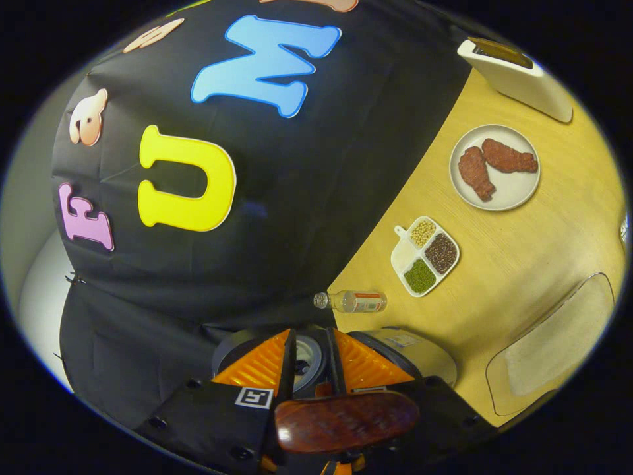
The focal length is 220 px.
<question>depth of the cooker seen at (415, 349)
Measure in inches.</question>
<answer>It's about 10.6 in away.</answer>
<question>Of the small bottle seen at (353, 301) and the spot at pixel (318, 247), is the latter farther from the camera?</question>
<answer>Yes</answer>
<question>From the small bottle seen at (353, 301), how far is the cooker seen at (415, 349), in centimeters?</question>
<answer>The distance is about 21.7 cm.</answer>
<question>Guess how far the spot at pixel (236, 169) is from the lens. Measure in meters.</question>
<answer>I'd say 0.483 m.</answer>
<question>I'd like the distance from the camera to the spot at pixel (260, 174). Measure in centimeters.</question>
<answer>Roughly 50.3 cm from the viewpoint.</answer>
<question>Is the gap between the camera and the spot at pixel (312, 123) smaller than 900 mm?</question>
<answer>Yes</answer>
